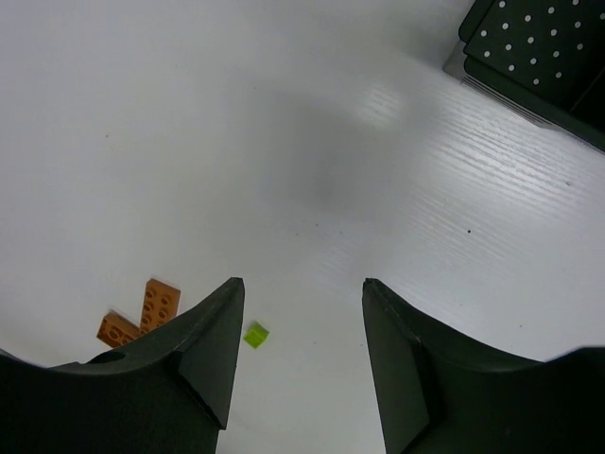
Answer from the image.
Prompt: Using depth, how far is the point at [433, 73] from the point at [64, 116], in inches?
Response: I'd say 11.9 inches.

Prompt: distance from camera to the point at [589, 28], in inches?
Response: It's 8.4 inches away.

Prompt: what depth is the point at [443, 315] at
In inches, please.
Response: That's 11.6 inches.

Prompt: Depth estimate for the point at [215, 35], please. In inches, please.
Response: Roughly 10.4 inches from the viewpoint.

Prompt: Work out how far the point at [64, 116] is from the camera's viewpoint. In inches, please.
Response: That's 12.5 inches.

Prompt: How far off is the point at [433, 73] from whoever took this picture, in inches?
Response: 9.4 inches or so.

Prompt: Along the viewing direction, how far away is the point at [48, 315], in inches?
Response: I'd say 16.0 inches.

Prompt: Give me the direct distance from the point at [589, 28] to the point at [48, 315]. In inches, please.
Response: Close to 21.0 inches.

